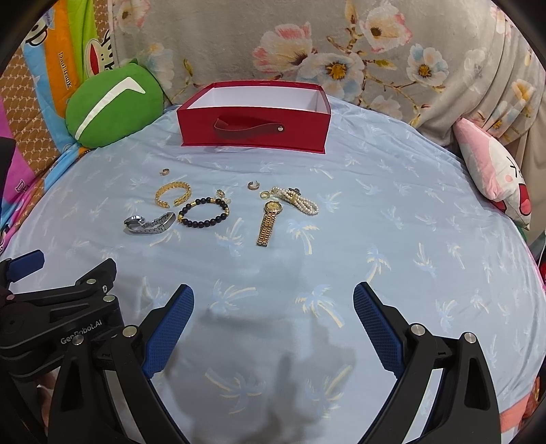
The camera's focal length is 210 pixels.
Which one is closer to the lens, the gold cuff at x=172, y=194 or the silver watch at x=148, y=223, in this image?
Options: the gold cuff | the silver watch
the silver watch
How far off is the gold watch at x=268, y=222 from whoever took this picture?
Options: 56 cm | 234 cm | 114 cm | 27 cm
27 cm
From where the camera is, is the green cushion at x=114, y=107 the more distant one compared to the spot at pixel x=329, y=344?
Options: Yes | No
Yes
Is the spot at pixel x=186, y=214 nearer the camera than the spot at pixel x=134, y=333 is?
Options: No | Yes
No
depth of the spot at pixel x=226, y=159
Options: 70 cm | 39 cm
39 cm
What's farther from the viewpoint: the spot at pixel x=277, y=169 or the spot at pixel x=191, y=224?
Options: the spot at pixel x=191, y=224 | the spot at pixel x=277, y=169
the spot at pixel x=277, y=169
